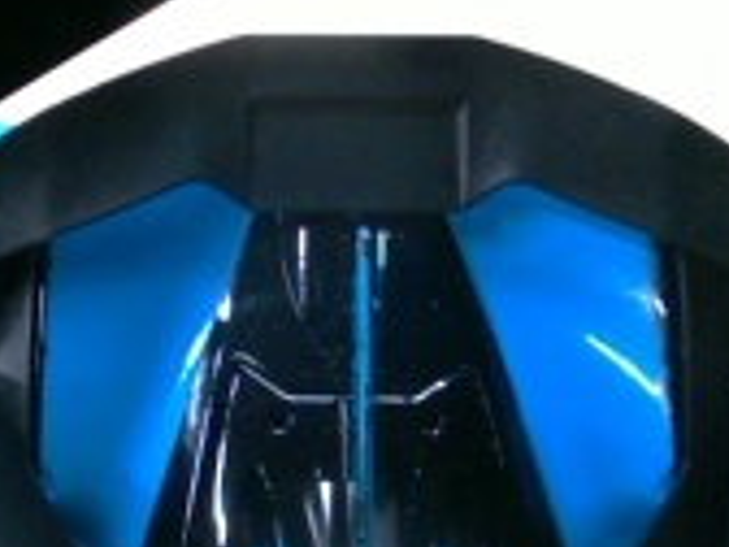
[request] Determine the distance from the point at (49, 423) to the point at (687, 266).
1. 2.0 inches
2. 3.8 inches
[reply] 1.
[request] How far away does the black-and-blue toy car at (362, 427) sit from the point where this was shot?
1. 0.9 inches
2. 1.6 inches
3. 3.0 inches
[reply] 3.
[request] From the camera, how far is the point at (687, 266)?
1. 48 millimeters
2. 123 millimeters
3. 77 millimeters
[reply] 3.
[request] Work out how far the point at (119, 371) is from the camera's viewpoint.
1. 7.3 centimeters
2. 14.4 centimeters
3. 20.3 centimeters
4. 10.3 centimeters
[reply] 1.
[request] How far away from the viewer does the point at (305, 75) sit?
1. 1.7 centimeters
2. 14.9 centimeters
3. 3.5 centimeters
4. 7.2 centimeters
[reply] 4.
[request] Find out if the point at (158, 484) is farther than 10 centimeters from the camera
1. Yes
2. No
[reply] 2.
